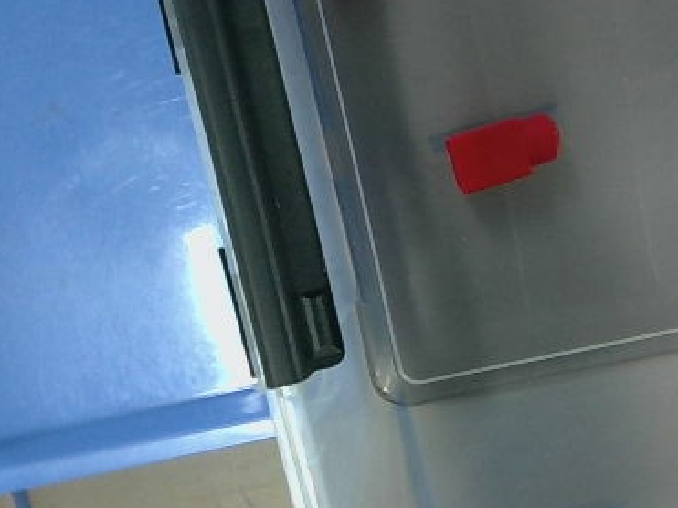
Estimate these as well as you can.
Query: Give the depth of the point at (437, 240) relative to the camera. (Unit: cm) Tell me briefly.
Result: Around 48.6 centimeters.
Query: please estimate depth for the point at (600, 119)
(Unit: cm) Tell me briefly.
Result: Roughly 46.9 centimeters from the viewpoint.
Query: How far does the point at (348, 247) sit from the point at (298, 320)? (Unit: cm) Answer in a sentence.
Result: I get 16.9 centimeters.
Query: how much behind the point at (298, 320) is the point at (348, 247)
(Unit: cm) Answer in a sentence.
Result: The point at (348, 247) is farther by 16.6 centimeters.
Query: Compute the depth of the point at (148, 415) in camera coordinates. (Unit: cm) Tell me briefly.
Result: Close to 51.1 centimeters.
